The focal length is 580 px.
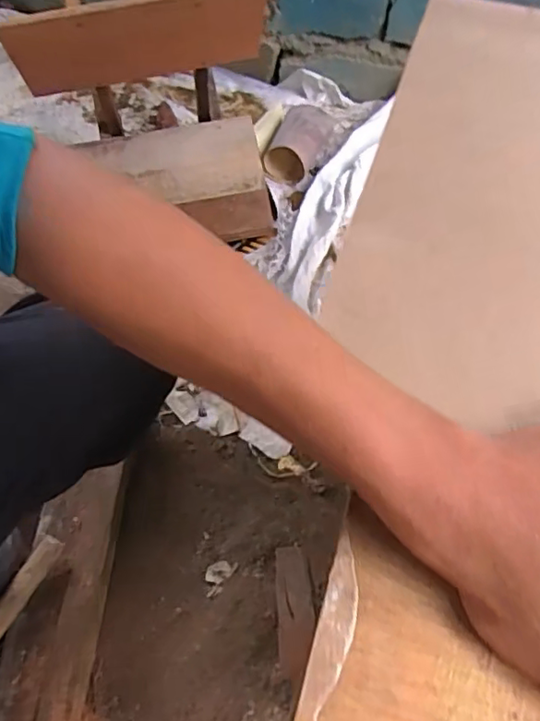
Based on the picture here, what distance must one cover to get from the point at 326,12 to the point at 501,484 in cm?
124.0

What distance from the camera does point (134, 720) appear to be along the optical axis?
2.258 feet

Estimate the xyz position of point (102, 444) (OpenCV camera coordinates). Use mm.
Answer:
(-153, 76, 524)

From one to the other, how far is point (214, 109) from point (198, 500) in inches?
29.52

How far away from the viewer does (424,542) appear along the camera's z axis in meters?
0.227

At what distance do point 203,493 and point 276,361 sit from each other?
648 mm

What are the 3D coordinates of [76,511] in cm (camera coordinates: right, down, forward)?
(-26.1, 20.2, 77.4)

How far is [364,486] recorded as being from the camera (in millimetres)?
229

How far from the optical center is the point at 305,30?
3.999 ft

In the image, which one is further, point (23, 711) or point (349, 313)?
point (23, 711)

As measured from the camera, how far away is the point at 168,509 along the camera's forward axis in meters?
0.838

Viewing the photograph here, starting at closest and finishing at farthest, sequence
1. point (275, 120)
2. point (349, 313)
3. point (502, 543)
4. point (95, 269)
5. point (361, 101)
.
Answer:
point (502, 543), point (95, 269), point (349, 313), point (275, 120), point (361, 101)

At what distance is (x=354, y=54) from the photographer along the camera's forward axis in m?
1.241

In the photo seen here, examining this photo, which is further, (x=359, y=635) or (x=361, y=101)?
(x=361, y=101)

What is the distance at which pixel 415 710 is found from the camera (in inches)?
8.83

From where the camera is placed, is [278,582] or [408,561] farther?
[278,582]

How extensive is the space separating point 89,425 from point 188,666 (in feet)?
1.240

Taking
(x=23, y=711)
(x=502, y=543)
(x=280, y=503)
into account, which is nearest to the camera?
(x=502, y=543)

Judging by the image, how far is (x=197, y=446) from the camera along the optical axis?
0.873 m

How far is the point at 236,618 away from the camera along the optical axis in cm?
75.0

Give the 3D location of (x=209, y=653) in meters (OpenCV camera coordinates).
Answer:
(-0.076, 0.356, 0.729)

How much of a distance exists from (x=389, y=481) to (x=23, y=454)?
0.384 metres

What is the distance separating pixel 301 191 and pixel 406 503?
0.998 meters
